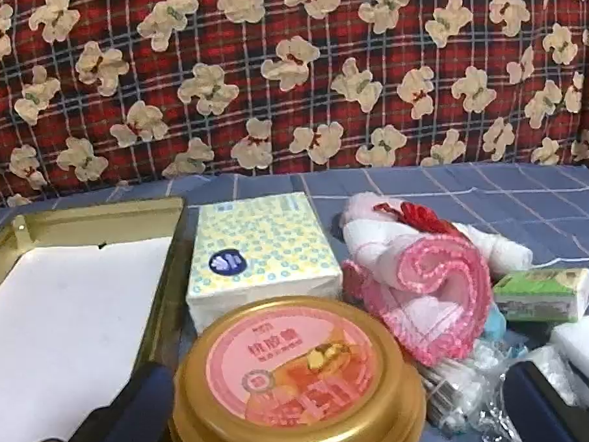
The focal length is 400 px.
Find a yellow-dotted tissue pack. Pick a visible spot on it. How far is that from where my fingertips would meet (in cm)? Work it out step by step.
Where the fingertips would meet: pixel (336, 354), depth ≈ 13.1 cm
Yellow-dotted tissue pack: pixel (261, 256), depth ≈ 24.3 cm
Forward = object depth − fingertip depth = 24.3 − 13.1 = 11.2 cm
Right of the fingertips ≈ -4.6 cm
Down from the fingertips ≈ -3.2 cm
Total distance = √(forward² + right² + down²) = √(11.2² + (-4.6)² + (-3.2)²) = 12.5 cm
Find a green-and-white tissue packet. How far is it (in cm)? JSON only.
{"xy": [544, 292], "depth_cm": 23.7}
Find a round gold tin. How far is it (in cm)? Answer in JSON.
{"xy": [297, 392], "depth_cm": 15.3}
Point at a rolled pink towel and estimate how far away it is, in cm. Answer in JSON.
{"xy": [427, 288], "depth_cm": 17.8}
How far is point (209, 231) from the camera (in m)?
0.27
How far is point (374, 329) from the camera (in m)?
0.19
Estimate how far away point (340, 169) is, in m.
0.56
